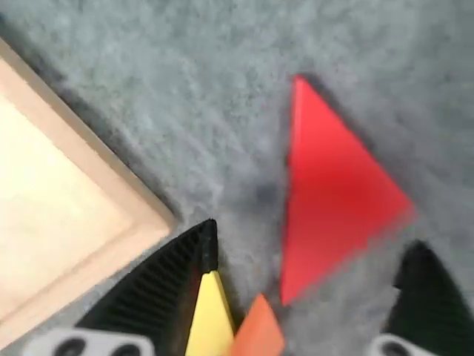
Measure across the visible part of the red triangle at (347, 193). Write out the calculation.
Actual size ≈ 4.5 cm
Edges: (288, 189), (406, 197)
Apparent size = sqrt((406 - 288)^2 + (197 - 189)^2) = 118 px
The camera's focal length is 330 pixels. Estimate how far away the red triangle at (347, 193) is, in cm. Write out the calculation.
Distance = focal length * actual size / apparent size = 330 * 4.5 / 118 = 12.6 cm
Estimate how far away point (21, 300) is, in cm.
15.3
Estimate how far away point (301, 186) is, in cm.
12.6
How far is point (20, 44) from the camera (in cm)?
11.3
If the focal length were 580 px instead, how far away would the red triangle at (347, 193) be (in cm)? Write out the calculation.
Distance = focal length * actual size / apparent size = 580 * 4.5 / 118 = 22.1 cm
